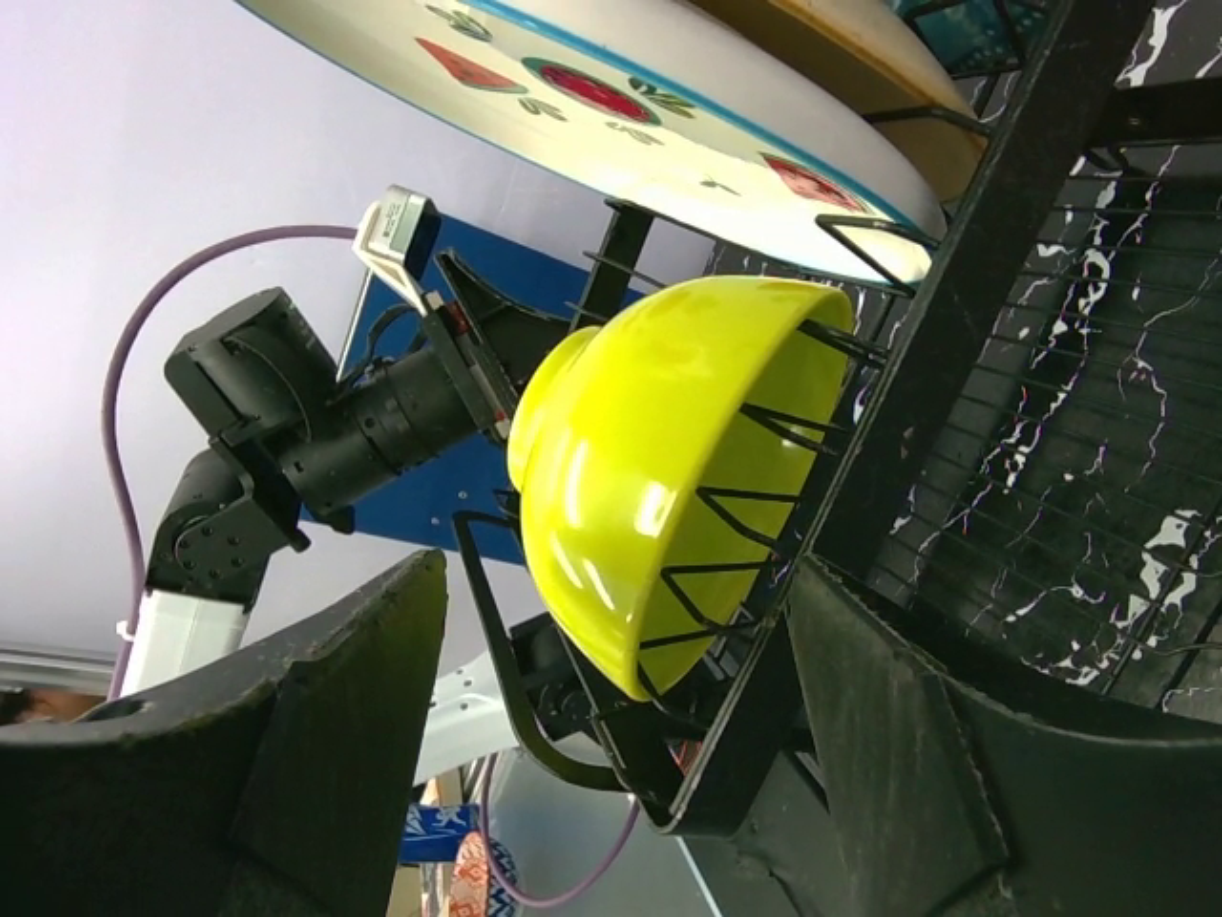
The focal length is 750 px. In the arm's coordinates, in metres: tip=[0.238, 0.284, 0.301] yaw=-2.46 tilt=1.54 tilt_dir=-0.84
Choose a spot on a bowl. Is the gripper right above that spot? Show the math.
Bowl: pixel (669, 480)
Spot straight below the gripper: (650, 575)
Gap right in the image ≈ 0.011 m
Gap up in the image ≈ 0.015 m
Image right, in the arm's axes = (cos(yaw), sin(yaw)) = (cos(-2.46), sin(-2.46)) = (-0.777, -0.630)
Image up, in the arm's axes = (-sin(yaw), cos(yaw)) = (0.630, -0.777)
Move = gap right × image right + gap up × image up = 0.011 × (-0.777, -0.630) + 0.015 × (0.630, -0.777) = (0.001, -0.019) m
New position = tip + move = (0.238, 0.284) + (0.001, -0.019) = (0.239, 0.265) m
Distance to move = √(0.001² + (-0.019)²) = 0.019 m
Lined up (within 0.02 m)? 0.019 < 0.02, so yes
